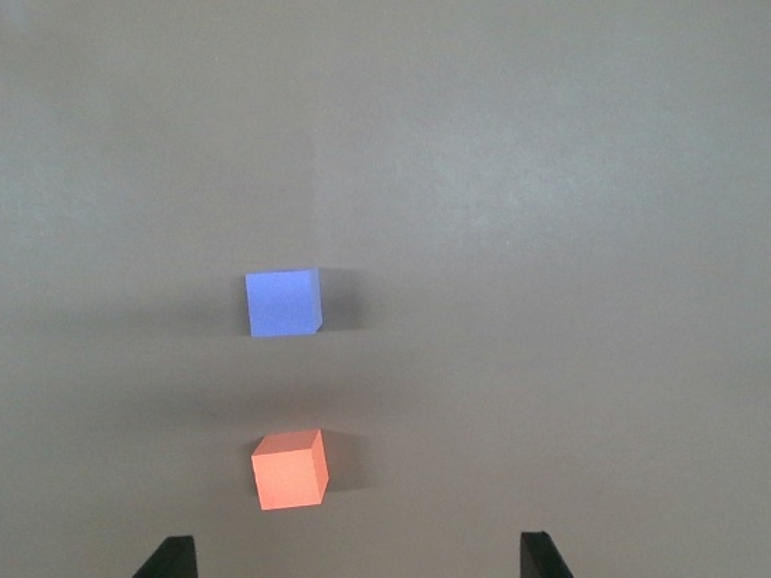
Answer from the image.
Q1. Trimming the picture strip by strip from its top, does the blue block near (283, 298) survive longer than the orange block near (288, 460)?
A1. no

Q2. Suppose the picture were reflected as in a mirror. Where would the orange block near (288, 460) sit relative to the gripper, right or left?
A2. right

